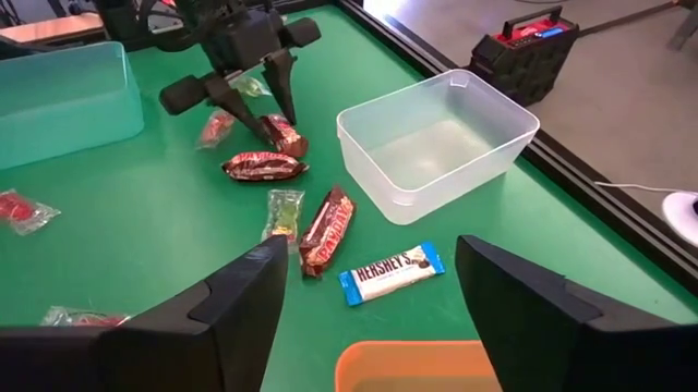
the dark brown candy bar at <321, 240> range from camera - 31.6 cm
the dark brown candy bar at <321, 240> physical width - 3.0 cm
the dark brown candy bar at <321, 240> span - 8.6 cm
